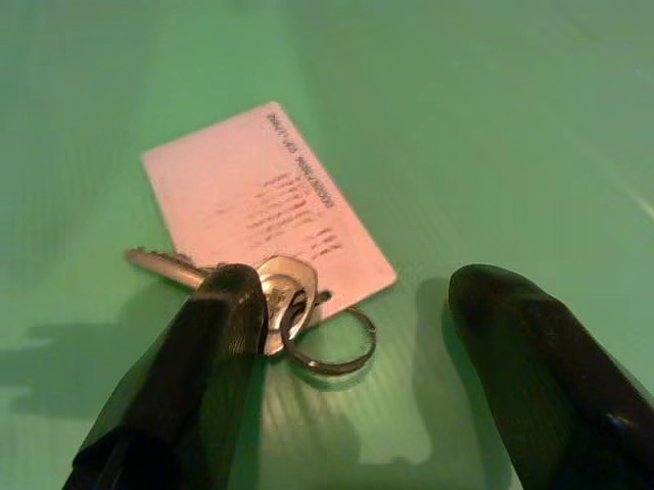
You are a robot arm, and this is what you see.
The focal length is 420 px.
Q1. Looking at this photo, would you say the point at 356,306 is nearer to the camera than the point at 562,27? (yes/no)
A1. Yes.

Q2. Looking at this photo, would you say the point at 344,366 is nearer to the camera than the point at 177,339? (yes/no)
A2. No.

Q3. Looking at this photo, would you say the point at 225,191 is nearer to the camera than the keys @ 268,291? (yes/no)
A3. No.

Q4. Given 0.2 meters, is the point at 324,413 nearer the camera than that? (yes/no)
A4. Yes.

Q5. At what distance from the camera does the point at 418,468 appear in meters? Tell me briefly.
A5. Looks like 0.092 meters.

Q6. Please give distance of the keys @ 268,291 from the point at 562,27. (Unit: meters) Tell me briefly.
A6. Close to 0.168 meters.

